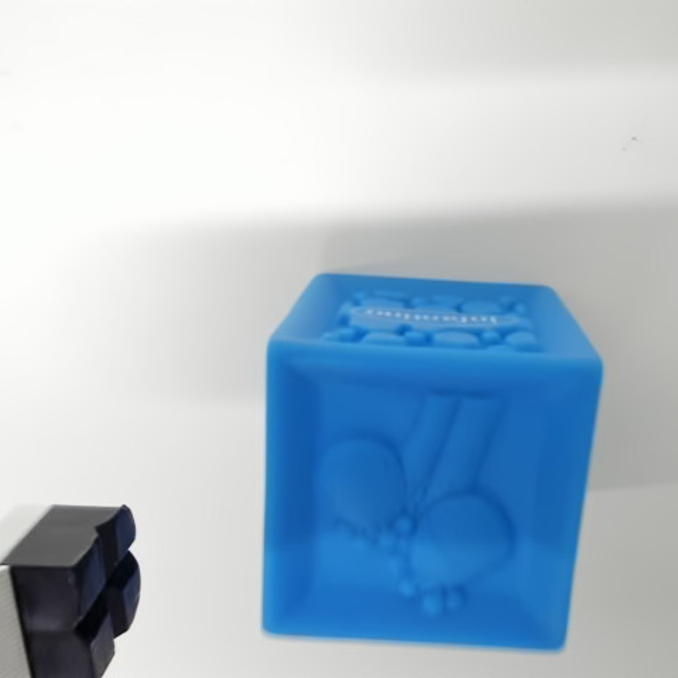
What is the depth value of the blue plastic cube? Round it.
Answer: 12cm
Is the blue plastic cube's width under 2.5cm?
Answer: no
